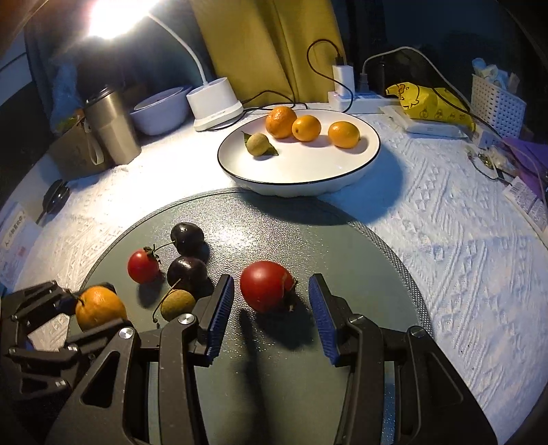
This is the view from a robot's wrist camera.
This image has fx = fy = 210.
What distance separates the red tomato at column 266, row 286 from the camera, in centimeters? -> ~10.7 centimeters
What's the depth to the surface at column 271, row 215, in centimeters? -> ~17.7 centimeters
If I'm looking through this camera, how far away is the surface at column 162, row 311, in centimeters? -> ~11.1 centimeters
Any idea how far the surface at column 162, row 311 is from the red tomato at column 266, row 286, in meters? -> ~0.069 meters
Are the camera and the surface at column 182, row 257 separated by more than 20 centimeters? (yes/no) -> no
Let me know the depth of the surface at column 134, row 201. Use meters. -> ~0.240 meters
